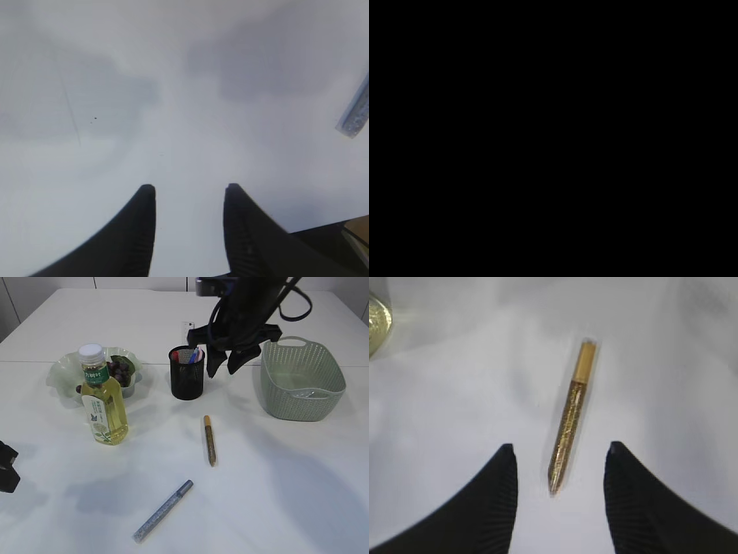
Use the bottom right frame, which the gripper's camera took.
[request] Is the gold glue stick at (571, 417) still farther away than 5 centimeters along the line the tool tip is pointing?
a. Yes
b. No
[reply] a
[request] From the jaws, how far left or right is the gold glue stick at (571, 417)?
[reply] right by 1.3 centimeters
